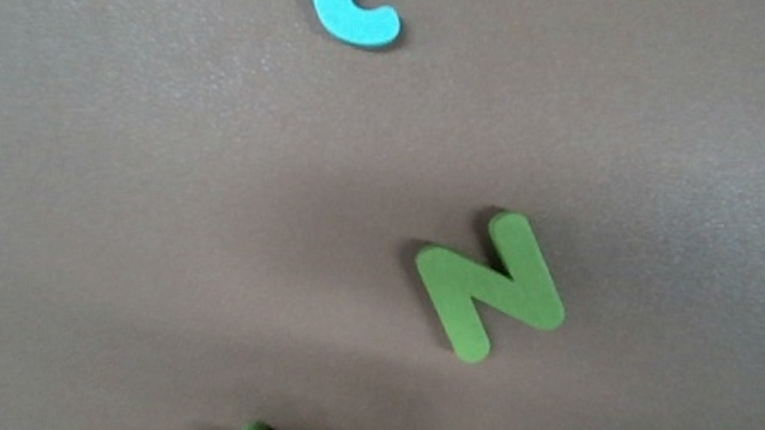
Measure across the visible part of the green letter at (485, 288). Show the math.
Physical span ~ 2.9 cm
Edge pixels: (437, 310), (545, 263)
Span in pixels = sqrt((545 - 437)**2 + (310 - 263)**2) = 118 px
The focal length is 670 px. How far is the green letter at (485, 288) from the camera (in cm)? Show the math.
Distance = focal length * physical span / span in pixels = 670 * 2.9 / 118 = 16.5 cm
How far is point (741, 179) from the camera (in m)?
0.167
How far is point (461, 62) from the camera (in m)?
0.164
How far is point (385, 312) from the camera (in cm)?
17.6
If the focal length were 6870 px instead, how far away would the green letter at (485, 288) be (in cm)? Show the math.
Distance = focal length * physical span / span in pixels = 6870 * 2.9 / 118 = 168.8 cm
